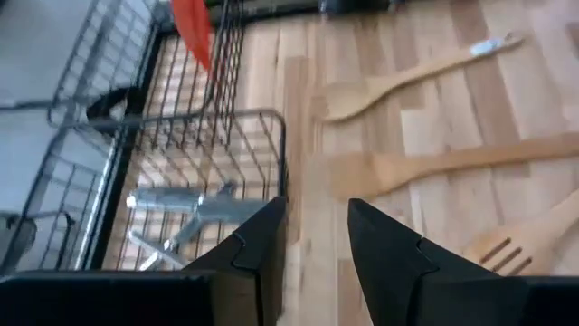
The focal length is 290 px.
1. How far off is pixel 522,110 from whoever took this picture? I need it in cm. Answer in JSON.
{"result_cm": 36.1}
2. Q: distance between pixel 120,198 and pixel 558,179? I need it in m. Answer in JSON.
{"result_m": 0.566}
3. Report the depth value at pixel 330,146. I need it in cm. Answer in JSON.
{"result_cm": 39.9}
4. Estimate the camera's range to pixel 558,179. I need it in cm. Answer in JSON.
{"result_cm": 32.4}
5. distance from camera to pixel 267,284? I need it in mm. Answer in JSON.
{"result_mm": 70}
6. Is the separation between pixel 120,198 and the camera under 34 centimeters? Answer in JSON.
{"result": false}
